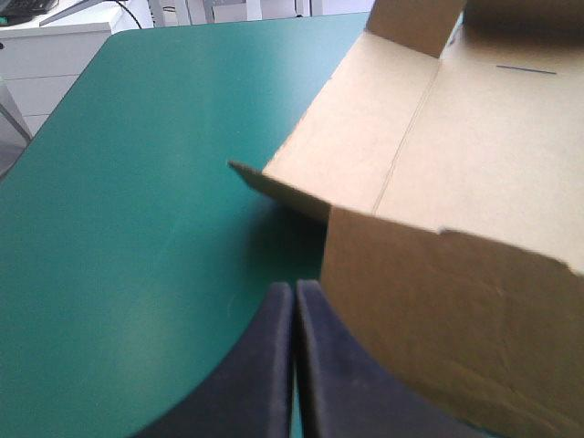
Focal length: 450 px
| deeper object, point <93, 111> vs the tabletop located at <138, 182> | point <93, 111> |
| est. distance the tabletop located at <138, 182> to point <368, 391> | 16 inches |
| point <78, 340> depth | 12 inches |
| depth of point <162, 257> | 14 inches |
